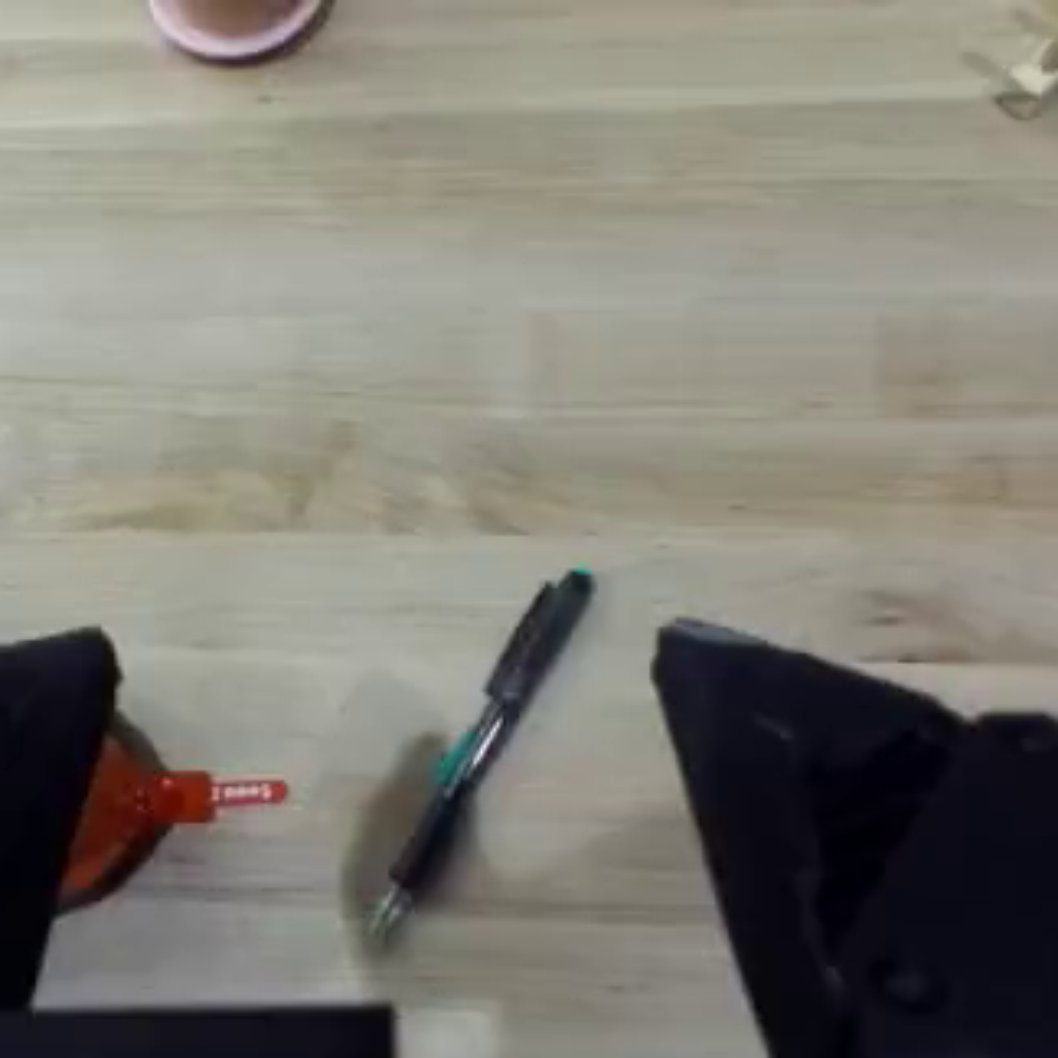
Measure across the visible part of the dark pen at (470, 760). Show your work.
Physical size ≈ 14.6 cm
Edges: (372, 937), (577, 569)
Size in the image = √((577 - 372)² + (937 - 569)²) = 421 px
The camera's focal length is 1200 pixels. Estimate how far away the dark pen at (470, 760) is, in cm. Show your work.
Depth = focal length × physical size / size in the image = 1200 × 14.6 / 421 = 41.6 cm
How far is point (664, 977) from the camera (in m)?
0.393
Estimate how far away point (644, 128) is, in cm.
47.8
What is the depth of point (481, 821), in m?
0.414
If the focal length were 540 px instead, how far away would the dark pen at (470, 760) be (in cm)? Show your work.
Depth = focal length × physical size / size in the image = 540 × 14.6 / 421 = 18.7 cm
